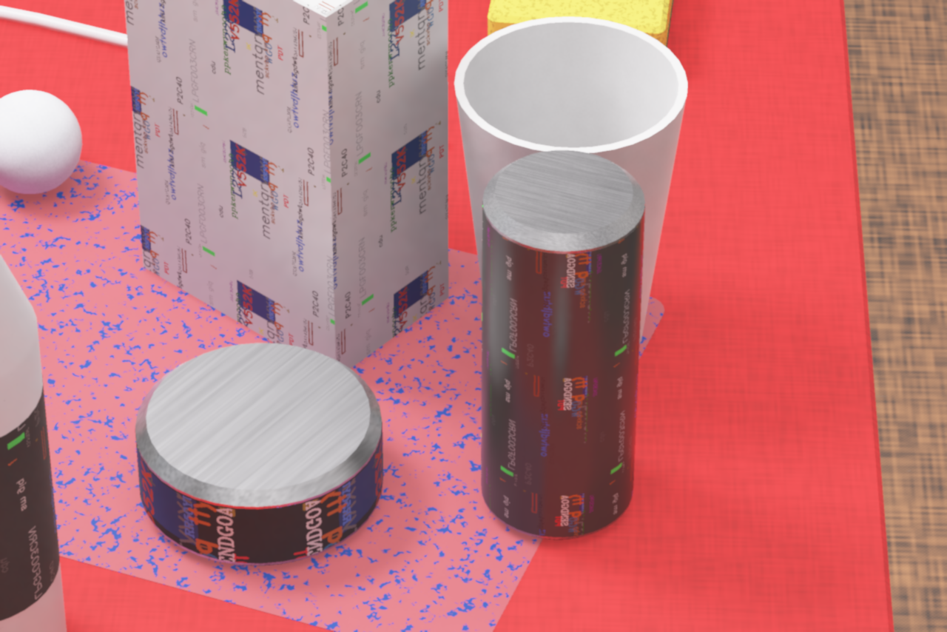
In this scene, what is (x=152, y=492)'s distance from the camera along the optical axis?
1.232 meters

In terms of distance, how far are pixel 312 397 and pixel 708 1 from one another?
333 millimetres

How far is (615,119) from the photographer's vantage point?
4.280 ft

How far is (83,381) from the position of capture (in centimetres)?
130.8

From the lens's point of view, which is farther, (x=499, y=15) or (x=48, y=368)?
(x=499, y=15)

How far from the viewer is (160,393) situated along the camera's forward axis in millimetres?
1249

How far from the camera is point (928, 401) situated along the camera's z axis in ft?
8.552

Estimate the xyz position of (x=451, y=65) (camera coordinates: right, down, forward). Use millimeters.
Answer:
(-9, -101, 1461)

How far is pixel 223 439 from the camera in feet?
4.036

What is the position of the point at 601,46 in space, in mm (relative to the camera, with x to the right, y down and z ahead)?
(46, -96, 1291)

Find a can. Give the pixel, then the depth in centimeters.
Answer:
(560, 343), 118.2 centimeters

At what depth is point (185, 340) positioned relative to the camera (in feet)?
4.349

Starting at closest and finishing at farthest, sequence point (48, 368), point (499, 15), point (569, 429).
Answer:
point (569, 429) < point (48, 368) < point (499, 15)

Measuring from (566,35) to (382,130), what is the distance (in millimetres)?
79

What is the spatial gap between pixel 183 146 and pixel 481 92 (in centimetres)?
11.0

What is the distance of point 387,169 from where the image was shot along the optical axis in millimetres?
1275

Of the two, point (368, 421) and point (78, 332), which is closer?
point (368, 421)

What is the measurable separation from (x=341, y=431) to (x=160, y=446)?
0.202 ft
